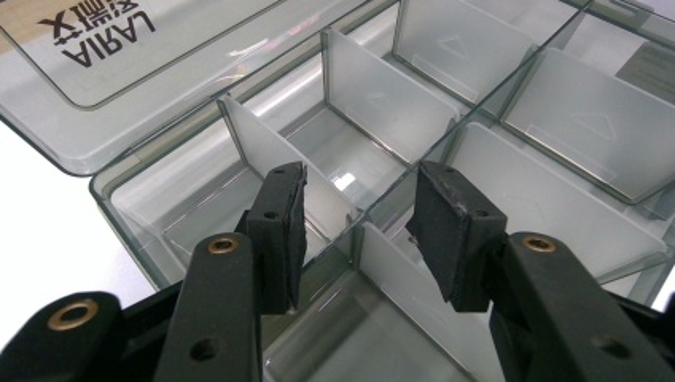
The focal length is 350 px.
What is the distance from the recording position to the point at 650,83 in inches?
5.81

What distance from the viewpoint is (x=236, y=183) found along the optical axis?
147mm

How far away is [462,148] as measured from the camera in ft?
0.387

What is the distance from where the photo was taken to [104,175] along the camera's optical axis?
98mm

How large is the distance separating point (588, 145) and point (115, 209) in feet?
0.562

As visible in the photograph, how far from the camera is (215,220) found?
13.8cm

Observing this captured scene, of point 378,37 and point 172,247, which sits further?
point 378,37

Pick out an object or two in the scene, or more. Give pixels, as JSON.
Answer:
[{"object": "white divider", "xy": [263, 167]}]

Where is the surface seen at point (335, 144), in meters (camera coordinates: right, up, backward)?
(-0.001, 0.021, -0.156)

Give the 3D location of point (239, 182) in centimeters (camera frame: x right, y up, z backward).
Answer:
(-4.2, 0.4, -14.7)

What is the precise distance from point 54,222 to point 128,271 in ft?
0.138

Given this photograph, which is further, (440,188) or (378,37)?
(378,37)

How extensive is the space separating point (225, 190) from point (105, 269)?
0.174ft

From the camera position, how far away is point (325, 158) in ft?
0.502

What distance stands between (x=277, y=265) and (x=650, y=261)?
9.6cm

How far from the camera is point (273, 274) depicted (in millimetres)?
68

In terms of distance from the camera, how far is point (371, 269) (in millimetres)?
115

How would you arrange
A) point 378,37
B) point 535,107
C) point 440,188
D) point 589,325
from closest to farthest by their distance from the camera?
point 589,325 → point 440,188 → point 535,107 → point 378,37
